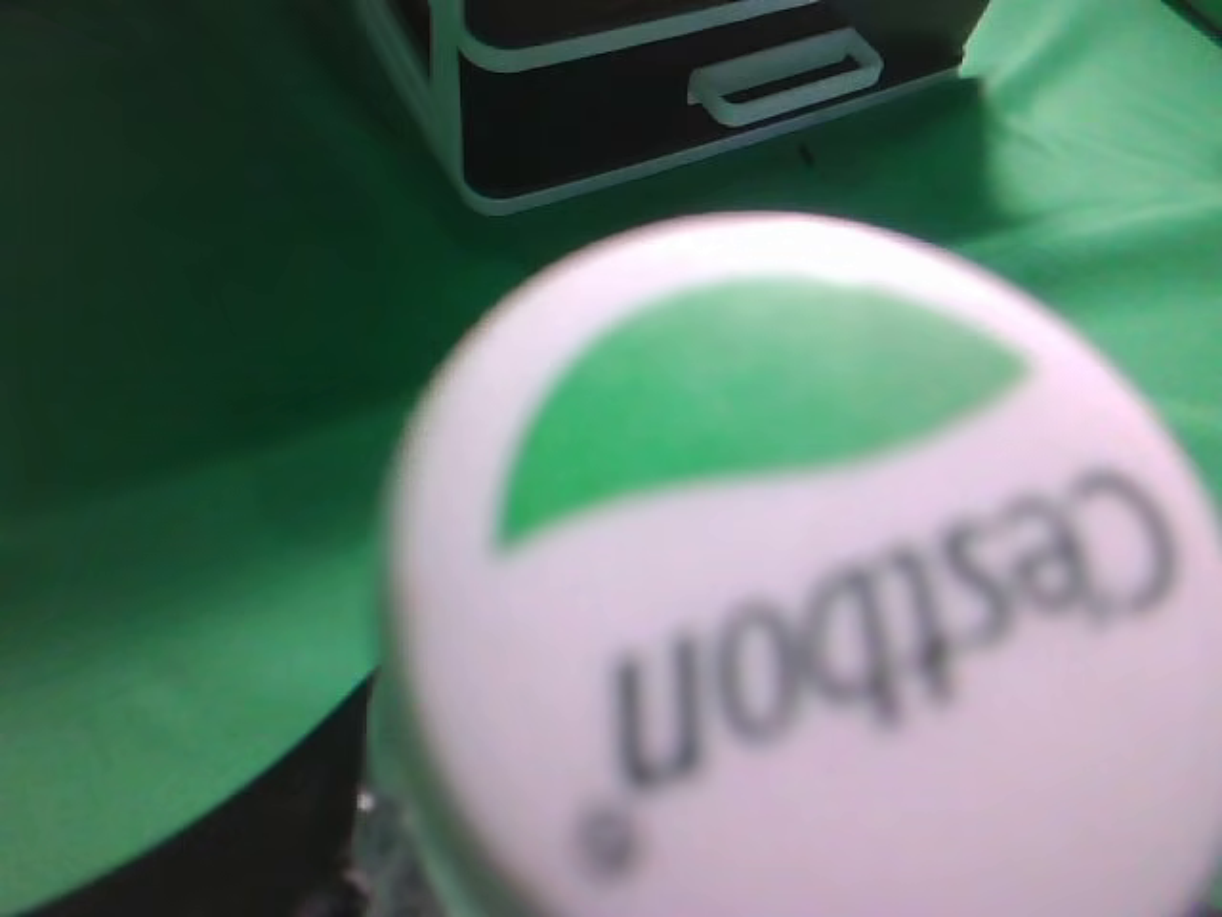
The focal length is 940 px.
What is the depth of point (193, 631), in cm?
37.3
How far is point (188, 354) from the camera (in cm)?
43.1
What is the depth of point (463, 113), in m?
0.446
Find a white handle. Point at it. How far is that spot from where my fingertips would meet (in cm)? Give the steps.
Where the fingertips would meet: at (628, 674), depth ≈ 12.0 cm
White handle: at (711, 86), depth ≈ 47.6 cm
Forward = object depth - fingertip depth = 47.6 - 12.0 = 35.6 cm
Right of the fingertips ≈ 4.8 cm
Down from the fingertips ≈ -20.4 cm
Total distance = sqrt(forward^2 + right^2 + down^2) = sqrt(35.6^2 + 4.8^2 + (-20.4)^2) = 41.3 cm
